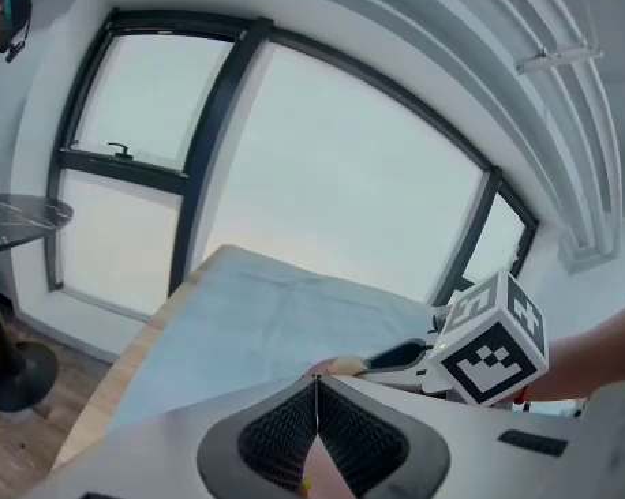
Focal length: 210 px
**Question:** I need the actual distance from the spot at pixel (333, 195) to the spot at pixel (333, 266), not the on-screen one.
Options: 16 inches | 31 inches
**Answer:** 16 inches

**Question:** How far into the scene is the spot at pixel (380, 220), counting from the camera?
Options: 74 inches | 45 inches | 17 inches | 28 inches
**Answer:** 45 inches

**Question:** Could you estimate how far the spot at pixel (333, 266) is from the camera?
Options: 46 inches | 95 inches
**Answer:** 46 inches

**Question:** How far back from the spot at pixel (204, 353) is the spot at pixel (137, 231) along the optical axis?
Options: 15 inches | 26 inches
**Answer:** 26 inches

**Question:** Who's farther from the camera here, the spot at pixel (333, 195) or the spot at pixel (255, 278)?
Options: the spot at pixel (255, 278) | the spot at pixel (333, 195)
**Answer:** the spot at pixel (333, 195)

